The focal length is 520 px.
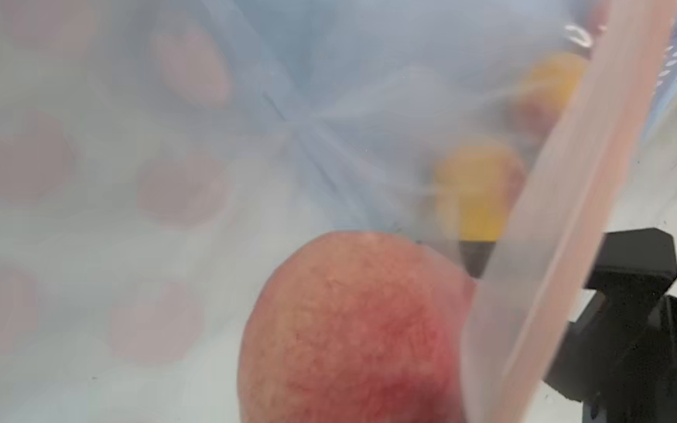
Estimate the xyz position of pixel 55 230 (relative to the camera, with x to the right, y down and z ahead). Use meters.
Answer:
(-0.113, 0.006, 0.260)

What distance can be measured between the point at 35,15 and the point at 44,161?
59mm

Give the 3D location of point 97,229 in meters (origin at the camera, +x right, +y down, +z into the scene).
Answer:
(-0.100, 0.006, 0.266)

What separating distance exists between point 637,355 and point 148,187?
223 mm

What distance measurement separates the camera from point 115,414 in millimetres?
267

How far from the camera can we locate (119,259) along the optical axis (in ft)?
0.881

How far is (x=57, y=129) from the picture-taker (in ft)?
0.856

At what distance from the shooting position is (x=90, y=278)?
26.5 cm

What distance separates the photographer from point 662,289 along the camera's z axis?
0.403ft

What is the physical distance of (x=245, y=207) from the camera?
11.36 inches

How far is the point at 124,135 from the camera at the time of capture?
0.270m

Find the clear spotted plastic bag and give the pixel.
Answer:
(63, 194)

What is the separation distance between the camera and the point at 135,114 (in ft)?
0.893

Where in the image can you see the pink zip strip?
(609, 97)
